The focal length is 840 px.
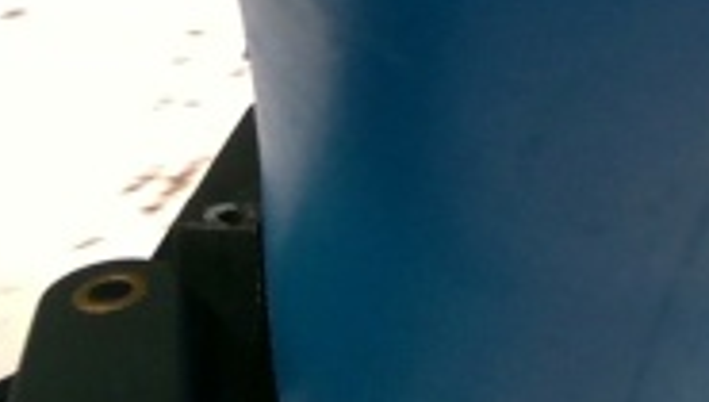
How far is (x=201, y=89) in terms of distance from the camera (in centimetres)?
30.4

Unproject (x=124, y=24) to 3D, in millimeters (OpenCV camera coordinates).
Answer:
(-90, -70, 334)

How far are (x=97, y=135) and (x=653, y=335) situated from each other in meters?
0.26

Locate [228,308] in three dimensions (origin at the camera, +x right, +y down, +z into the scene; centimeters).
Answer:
(-1.2, 1.0, 8.5)

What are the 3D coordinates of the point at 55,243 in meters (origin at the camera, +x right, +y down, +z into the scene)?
(-0.088, 0.012, 0.261)

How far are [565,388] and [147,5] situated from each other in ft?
1.01

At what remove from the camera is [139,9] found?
34.1cm

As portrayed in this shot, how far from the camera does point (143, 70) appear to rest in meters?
0.31

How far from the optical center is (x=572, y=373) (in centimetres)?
6.4

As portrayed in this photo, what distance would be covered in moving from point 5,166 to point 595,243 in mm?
263

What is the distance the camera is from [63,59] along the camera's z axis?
1.055ft

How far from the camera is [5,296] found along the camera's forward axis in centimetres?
25.0

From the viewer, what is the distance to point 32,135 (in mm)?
293

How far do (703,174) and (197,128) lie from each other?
253 millimetres

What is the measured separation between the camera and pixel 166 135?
289 mm

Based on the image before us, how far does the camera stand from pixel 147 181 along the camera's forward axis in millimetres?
276
